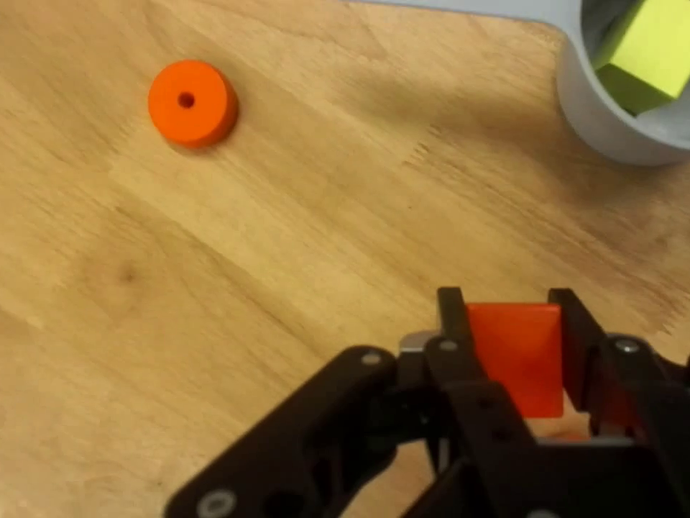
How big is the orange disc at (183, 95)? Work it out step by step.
Actual size ≈ 3.8 cm
Edges: (160, 72), (224, 137)
Size in the image = sqrt((224 - 160)^2 + (137 - 72)^2) = 91 px
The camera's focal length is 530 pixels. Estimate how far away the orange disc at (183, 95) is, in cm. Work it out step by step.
Depth = focal length * actual size / size in the image = 530 * 3.8 / 91 = 22.1 cm
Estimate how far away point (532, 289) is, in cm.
22.6
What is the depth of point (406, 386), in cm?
11.9
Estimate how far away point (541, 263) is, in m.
0.226
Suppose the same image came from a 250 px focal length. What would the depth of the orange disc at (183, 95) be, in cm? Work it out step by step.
Depth = focal length * actual size / size in the image = 250 * 3.8 / 91 = 10.4 cm
